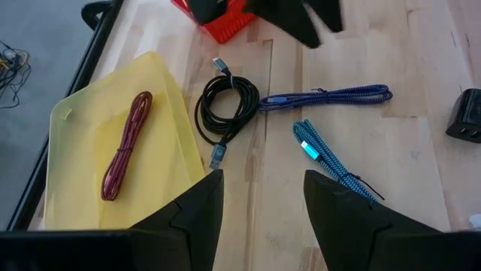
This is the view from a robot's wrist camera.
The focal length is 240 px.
The yellow bin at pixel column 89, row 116 — how far ahead of the fingertips along the approach axis, in millimeters?
286 millimeters
from the fingertips, is the black plug cube under 100 millimeters away
No
By how much, and which way, is the yellow bin off to the side of the gripper, in millimeters?
Left: 263 millimeters
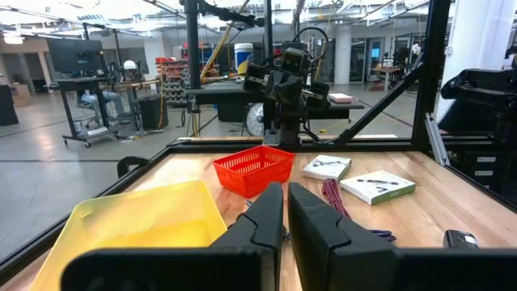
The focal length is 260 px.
The yellow bin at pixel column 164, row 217 — how far ahead of the fingertips along the approach axis, in millimeters?
254 millimeters
By how much, and which way, is the yellow bin off to the side of the gripper, in millimeters?
Left: 164 millimeters
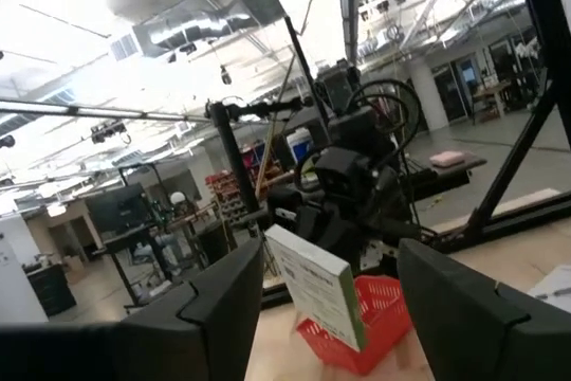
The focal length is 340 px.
The box at pixel column 315, row 271 — how far ahead of the fingertips along the approach axis, in millimeters?
135 millimeters
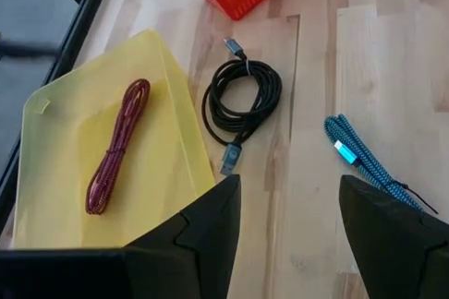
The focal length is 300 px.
The yellow bin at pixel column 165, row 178 — how far ahead of the fingertips along the approach axis, in millimeters?
195 millimeters
